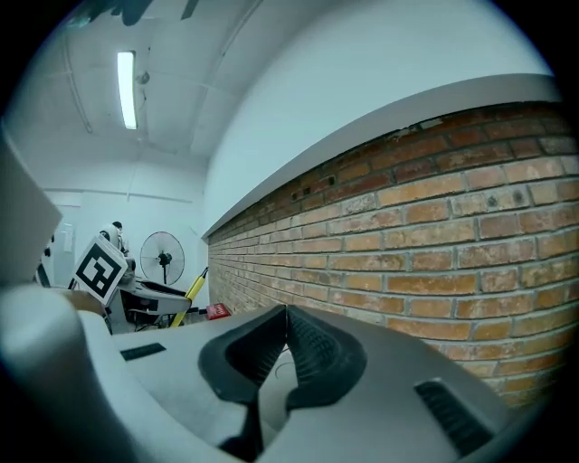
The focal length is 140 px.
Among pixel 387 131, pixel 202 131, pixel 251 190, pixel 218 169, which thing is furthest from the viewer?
pixel 202 131

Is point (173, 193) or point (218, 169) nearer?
point (218, 169)

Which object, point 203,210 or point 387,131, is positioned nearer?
point 387,131

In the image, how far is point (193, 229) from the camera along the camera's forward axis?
2188 millimetres

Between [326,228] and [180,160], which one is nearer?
[326,228]

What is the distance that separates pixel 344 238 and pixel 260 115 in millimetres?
880

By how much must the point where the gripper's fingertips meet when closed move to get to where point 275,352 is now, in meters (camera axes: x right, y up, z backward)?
(-0.004, -0.040, 0.018)

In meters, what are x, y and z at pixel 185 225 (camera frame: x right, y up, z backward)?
(-1.874, 0.163, -2.106)

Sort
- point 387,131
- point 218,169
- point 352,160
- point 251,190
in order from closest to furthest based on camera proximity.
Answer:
point 387,131 < point 352,160 < point 251,190 < point 218,169

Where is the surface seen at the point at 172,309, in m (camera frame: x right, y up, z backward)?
(-0.188, -0.121, -0.162)

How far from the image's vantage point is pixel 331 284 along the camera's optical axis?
43.0 centimetres

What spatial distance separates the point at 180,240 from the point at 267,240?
2208mm

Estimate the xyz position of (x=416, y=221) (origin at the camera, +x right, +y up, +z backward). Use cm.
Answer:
(31.0, 3.3, -26.0)

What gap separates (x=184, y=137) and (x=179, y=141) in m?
0.172

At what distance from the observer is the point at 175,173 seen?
79.91 inches

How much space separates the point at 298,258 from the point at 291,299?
191 millimetres

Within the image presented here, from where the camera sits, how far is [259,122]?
2.202ft

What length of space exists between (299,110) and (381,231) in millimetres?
498

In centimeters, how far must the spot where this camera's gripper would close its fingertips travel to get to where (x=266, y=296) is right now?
68.1

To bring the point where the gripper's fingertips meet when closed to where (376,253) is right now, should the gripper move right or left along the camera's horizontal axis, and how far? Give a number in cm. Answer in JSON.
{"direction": "right", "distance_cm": 24.5}

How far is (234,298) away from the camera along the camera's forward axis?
108.7 centimetres

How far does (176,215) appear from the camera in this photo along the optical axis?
203.4 cm

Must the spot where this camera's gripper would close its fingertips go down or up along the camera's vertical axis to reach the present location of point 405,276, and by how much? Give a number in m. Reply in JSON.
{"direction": "down", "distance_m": 0.050}

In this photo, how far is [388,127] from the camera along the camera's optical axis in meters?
0.251

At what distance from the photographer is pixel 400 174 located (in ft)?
0.950

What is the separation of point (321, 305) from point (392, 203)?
0.395m

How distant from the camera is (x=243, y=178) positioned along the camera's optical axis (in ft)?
2.382
